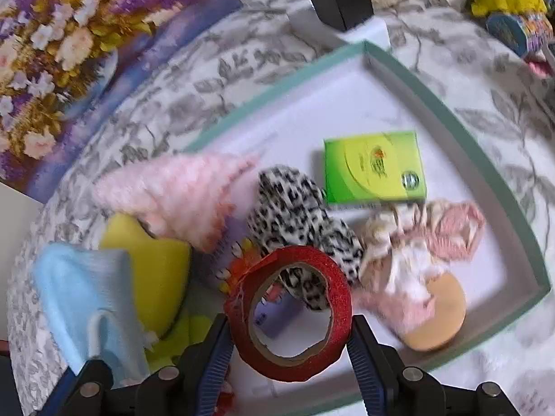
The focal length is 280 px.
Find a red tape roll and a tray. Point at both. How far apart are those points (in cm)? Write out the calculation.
Red tape roll: at (298, 368), depth ≈ 10.6 cm
Tray: at (356, 90), depth ≈ 20.6 cm
Gap across the image ≈ 19.2 cm
Depth gap = 20.6 − 10.6 = 10.0 cm
Total distance = √(gap across the image² + depth gap²) = √(19.2² + 10.0²) = 21.6 cm
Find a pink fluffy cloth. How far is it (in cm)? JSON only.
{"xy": [182, 196], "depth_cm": 20.2}
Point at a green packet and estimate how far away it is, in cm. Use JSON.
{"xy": [378, 168], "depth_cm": 16.1}
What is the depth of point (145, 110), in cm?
33.1
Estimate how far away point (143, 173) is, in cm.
19.9
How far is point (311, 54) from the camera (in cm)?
23.7
